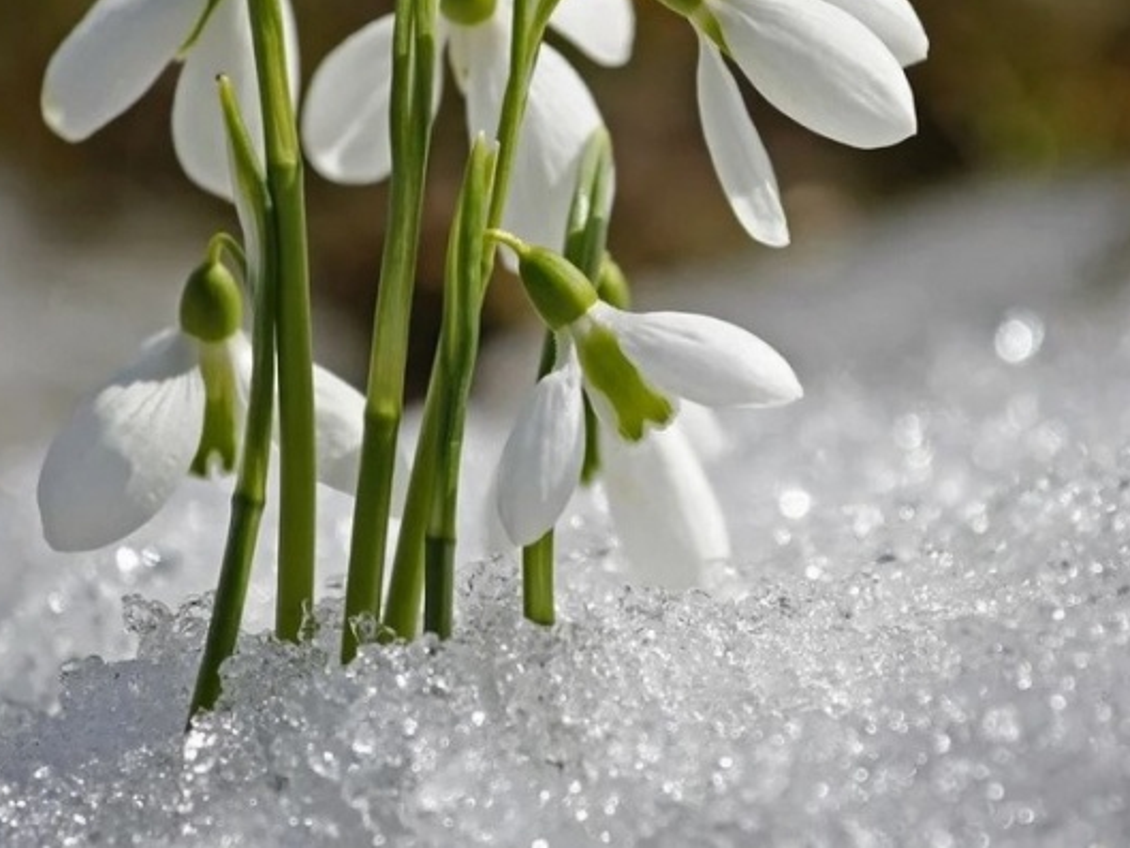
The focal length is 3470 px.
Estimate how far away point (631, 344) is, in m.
0.306
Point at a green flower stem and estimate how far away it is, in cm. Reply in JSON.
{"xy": [285, 152], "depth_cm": 31.9}
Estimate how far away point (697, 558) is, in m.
0.331
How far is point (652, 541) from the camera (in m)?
0.331
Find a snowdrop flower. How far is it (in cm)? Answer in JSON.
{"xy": [479, 82], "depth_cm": 33.9}
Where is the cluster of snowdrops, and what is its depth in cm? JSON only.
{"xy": [498, 229], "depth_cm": 32.7}
